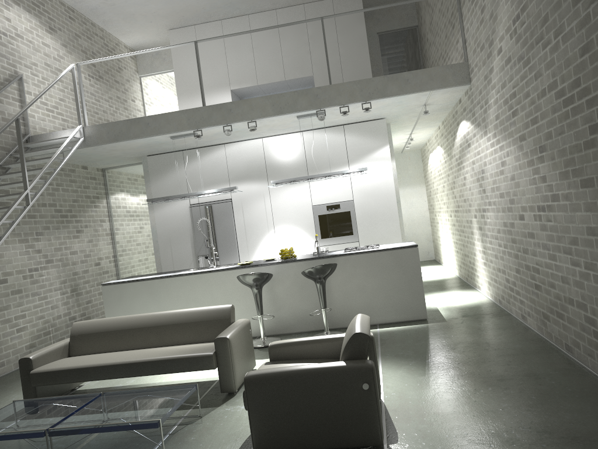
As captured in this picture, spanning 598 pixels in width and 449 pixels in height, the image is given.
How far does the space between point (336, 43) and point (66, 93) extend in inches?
210

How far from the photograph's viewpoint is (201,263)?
910 cm

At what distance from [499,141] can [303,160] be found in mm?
3637

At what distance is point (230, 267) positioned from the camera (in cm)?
709

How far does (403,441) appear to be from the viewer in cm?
327

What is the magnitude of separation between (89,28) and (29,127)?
3.35 meters

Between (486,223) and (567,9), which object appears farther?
(486,223)

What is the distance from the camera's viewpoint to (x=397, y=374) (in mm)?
4621

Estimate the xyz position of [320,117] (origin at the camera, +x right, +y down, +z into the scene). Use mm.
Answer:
(297, -1494, 7220)

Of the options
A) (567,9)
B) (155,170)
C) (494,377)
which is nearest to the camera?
(567,9)

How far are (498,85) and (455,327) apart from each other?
9.11 feet

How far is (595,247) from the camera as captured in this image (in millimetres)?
3681

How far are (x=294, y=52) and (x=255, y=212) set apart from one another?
4000mm

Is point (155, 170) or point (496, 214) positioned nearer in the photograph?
point (496, 214)

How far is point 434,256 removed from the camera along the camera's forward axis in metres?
14.1

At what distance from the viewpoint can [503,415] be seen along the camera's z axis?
3458mm

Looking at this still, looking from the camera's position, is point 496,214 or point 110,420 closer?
point 110,420

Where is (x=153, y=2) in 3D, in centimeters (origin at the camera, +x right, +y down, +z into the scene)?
(-277, -424, 987)

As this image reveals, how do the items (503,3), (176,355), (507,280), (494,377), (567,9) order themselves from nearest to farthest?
(567,9), (494,377), (176,355), (503,3), (507,280)

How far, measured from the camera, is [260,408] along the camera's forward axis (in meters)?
3.26

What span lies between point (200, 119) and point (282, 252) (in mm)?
2260

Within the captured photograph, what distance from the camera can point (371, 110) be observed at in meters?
7.82

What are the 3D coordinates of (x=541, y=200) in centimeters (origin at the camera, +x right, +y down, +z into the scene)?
(221, -22, 471)
